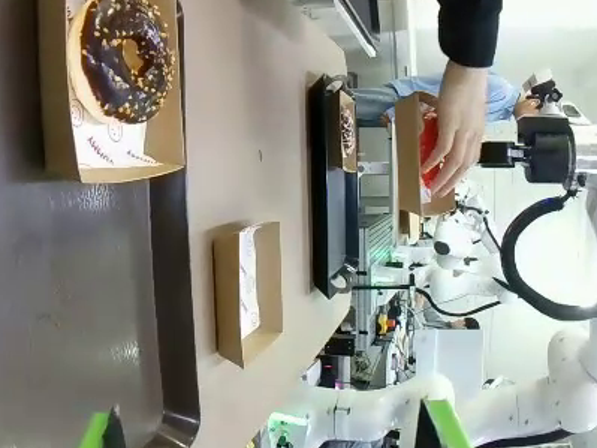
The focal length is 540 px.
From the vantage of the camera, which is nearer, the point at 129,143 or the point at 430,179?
the point at 129,143

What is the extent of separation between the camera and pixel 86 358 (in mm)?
339

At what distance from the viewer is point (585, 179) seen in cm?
63.1

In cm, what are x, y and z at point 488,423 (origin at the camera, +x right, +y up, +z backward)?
(35.8, -37.0, -92.7)

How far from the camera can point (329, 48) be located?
102.8 cm

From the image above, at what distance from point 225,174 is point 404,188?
0.202 metres

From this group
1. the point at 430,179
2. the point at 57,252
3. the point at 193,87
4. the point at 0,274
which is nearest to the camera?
the point at 0,274

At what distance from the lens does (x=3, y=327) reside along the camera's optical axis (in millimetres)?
268

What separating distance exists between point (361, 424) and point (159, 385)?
0.753 metres

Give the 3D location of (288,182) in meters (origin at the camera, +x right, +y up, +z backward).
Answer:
(-0.015, 0.060, -0.773)

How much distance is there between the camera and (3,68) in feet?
0.877

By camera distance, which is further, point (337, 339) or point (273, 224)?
point (337, 339)

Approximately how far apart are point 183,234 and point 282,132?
0.359m

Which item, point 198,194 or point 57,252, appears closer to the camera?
point 57,252

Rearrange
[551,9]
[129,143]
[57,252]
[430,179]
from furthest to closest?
[551,9] > [430,179] > [129,143] > [57,252]

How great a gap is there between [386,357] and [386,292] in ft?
1.129

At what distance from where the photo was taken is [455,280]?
8.596 ft

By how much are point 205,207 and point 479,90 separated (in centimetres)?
32.0

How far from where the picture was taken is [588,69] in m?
4.299

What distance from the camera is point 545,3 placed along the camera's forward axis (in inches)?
156.53

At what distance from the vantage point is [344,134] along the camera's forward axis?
0.942 meters

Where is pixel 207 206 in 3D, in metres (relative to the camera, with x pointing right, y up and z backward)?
(-0.090, 0.018, -0.530)

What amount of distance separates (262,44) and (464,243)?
81.48 inches
